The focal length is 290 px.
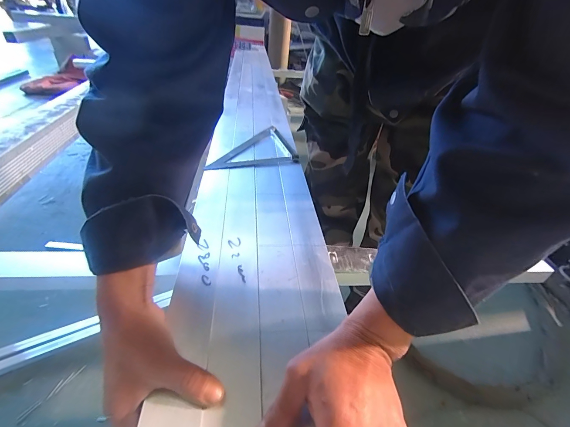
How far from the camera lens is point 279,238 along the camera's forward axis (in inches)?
16.71

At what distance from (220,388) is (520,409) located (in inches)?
32.41

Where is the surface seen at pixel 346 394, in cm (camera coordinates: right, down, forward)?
(4.6, 13.6, 21.5)

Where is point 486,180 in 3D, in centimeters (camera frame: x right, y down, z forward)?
(15.2, -2.5, 21.6)

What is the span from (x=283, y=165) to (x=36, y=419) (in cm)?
78.4

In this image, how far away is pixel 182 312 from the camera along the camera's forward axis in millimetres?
314

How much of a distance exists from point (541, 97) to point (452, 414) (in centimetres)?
81.0

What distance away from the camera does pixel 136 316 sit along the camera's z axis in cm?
26.2

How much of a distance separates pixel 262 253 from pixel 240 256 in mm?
29

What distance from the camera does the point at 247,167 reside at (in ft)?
1.923

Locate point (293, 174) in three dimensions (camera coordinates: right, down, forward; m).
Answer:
(0.018, -0.078, 0.582)

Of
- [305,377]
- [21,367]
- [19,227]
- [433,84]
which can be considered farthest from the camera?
[19,227]

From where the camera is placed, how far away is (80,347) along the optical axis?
758mm

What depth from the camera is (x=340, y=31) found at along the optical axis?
44.0cm

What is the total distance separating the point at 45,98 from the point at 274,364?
2675 millimetres

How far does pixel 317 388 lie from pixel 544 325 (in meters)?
1.040

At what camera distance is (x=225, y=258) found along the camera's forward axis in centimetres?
38.3

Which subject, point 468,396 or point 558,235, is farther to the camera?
point 468,396

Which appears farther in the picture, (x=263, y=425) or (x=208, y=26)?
(x=208, y=26)

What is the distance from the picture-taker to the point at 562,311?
3.054 ft

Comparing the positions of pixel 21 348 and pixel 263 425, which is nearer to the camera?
pixel 263 425

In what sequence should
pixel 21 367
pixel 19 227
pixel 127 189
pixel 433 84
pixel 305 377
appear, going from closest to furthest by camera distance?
pixel 305 377
pixel 127 189
pixel 433 84
pixel 21 367
pixel 19 227

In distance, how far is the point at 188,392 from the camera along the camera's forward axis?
24.1 cm
